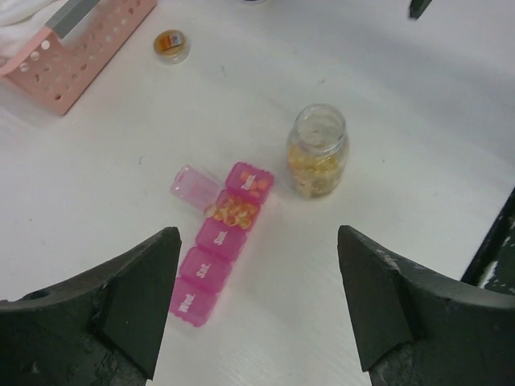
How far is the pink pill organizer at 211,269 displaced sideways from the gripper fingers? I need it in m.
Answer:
I'd say 0.039 m left.
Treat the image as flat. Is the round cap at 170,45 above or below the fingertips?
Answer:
The round cap at 170,45 appears above the fingertips in the image.
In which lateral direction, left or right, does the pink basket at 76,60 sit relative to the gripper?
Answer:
Going by the photo, left.
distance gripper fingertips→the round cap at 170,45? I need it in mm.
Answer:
That's about 296 mm.
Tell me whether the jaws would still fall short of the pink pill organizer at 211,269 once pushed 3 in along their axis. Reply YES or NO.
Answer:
NO
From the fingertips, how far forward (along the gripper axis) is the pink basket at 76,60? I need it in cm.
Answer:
Something like 24.1 cm.
